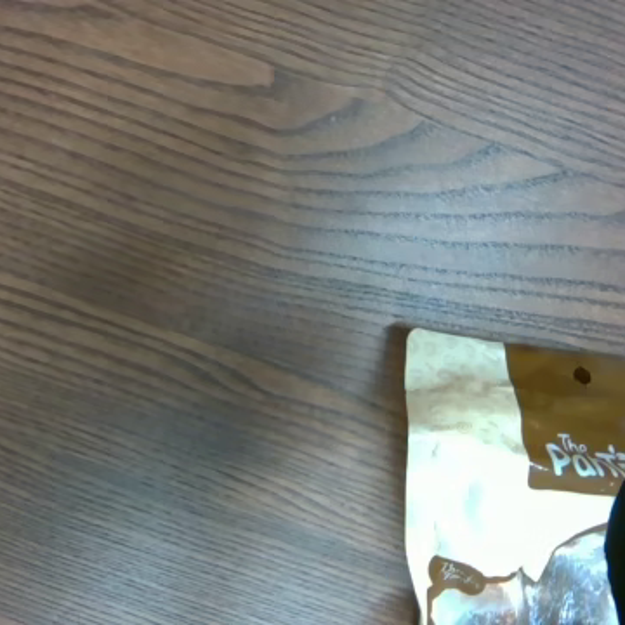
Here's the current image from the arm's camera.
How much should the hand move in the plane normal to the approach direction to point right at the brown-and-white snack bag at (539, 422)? right: 11.3 cm, then down: 7.6 cm
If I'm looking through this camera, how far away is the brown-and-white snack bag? 24.1 cm
